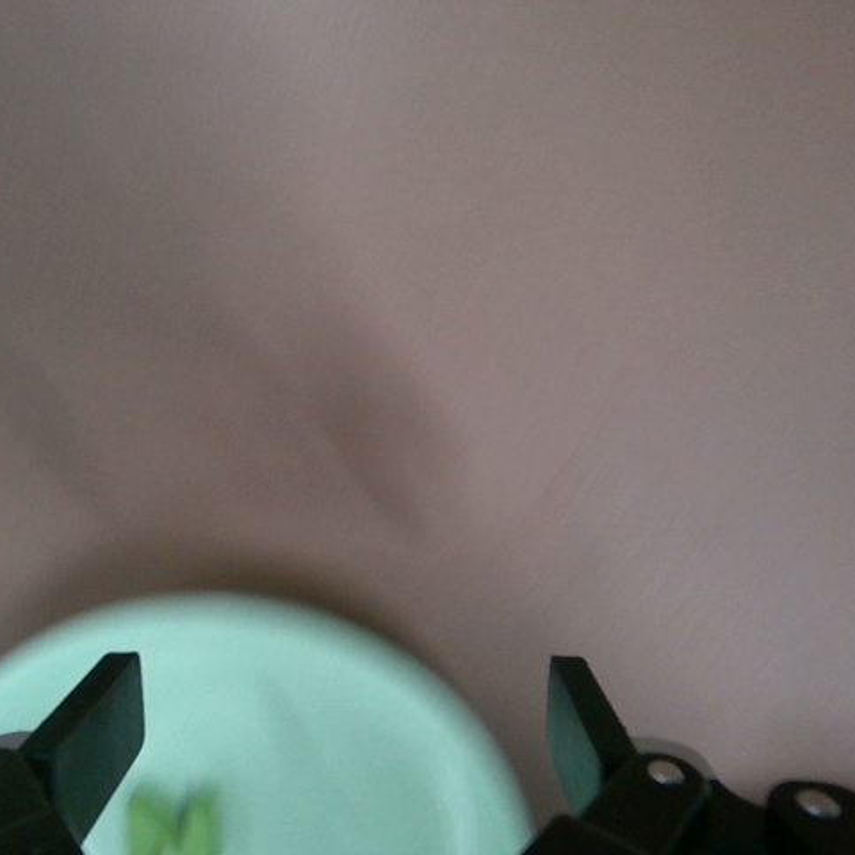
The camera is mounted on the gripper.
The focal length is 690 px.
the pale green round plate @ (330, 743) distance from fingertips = 0.072 m
